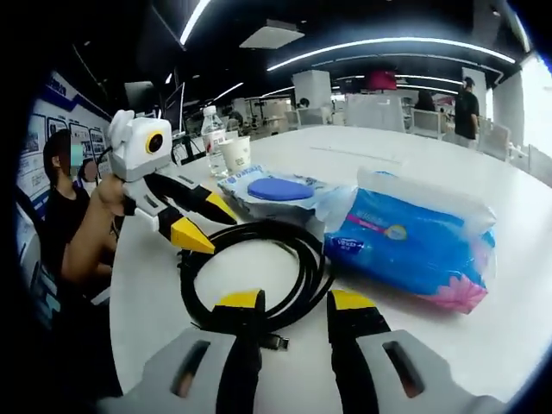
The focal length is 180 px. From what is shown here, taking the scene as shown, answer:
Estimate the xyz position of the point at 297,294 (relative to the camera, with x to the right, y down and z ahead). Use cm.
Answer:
(0.4, 6.4, 12.9)

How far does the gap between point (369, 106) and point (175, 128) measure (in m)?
1.399

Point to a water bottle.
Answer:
(212, 129)

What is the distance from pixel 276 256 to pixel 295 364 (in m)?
0.102

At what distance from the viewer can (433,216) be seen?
4.20 inches

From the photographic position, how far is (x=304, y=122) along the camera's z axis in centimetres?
267.6

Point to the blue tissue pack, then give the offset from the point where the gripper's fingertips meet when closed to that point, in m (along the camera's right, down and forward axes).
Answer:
(415, 237), offset (0.078, -0.036, -0.017)

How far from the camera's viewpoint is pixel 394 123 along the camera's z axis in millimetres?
1202

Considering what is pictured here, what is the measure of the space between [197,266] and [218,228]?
7.5 centimetres

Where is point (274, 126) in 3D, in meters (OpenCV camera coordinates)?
(-0.452, -2.196, 4.436)

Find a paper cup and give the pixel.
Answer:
(235, 153)

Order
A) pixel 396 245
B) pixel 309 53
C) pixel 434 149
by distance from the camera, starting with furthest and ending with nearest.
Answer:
1. pixel 309 53
2. pixel 434 149
3. pixel 396 245

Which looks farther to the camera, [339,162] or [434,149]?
[434,149]

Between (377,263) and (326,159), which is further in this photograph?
(326,159)

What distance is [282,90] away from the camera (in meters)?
4.421

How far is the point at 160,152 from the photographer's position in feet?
0.550

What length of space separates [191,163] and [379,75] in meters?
3.250

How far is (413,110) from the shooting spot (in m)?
1.791

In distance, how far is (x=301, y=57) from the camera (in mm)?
3260

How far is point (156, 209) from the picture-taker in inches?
5.86
